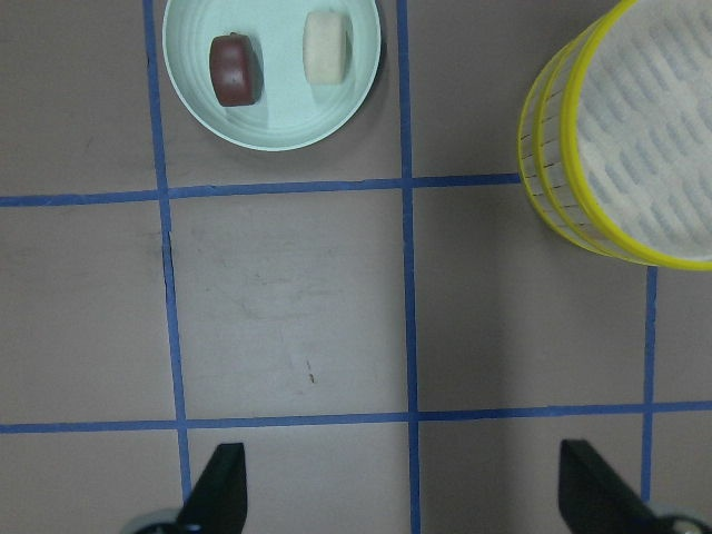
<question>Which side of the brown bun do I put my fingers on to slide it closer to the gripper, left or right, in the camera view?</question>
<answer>left</answer>
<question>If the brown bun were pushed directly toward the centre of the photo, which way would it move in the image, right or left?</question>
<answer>right</answer>
